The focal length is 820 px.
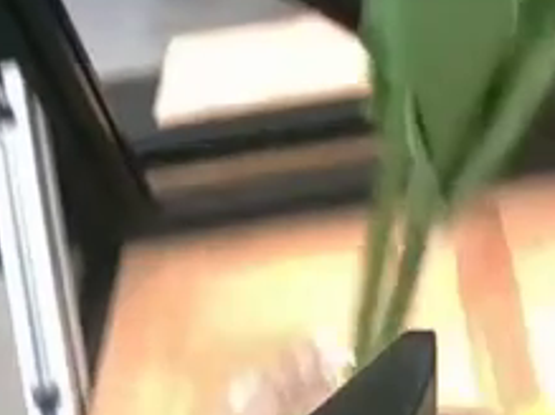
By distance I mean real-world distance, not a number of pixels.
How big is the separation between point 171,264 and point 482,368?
0.158 meters

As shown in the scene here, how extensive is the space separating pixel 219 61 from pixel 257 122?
9.3 centimetres

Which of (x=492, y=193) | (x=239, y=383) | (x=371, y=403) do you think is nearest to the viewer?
(x=371, y=403)

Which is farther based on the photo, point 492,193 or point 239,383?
point 492,193

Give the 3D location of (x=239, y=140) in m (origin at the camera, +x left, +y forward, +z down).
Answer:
(0.017, 0.416, -0.033)

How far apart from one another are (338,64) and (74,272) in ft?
0.600

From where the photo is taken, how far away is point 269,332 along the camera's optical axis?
35.0 cm

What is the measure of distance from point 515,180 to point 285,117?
121 millimetres

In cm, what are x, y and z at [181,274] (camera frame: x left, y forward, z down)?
(4.2, 38.9, 3.1)

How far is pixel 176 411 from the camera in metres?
0.333

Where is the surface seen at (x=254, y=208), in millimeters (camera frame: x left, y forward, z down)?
(9, 394, 1)

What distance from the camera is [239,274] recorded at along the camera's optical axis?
1.242 feet

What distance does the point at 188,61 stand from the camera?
20.19 inches

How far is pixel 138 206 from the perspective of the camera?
0.397 meters

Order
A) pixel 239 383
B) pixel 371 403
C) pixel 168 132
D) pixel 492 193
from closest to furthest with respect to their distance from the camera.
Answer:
pixel 371 403
pixel 239 383
pixel 492 193
pixel 168 132

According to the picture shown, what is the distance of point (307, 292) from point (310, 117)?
0.322 feet

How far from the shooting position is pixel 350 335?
0.336 m

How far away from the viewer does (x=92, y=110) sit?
0.363 metres

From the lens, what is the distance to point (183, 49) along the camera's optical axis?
52.9cm

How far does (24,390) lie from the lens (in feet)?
1.131

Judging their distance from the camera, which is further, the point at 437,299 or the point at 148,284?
the point at 148,284

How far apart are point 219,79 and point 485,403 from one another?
261mm
